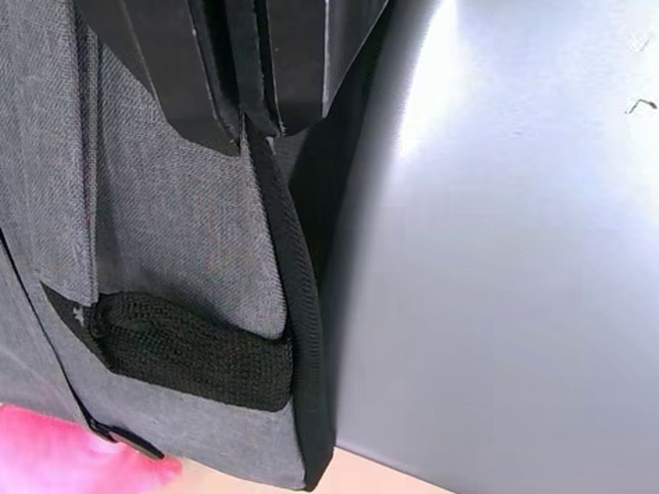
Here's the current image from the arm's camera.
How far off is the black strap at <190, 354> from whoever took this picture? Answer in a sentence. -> The z-distance from the camera to the black strap at <190, 354> is 12.9 cm.
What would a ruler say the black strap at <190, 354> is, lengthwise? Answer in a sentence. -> The actual length of the black strap at <190, 354> is close to 5.0 cm.
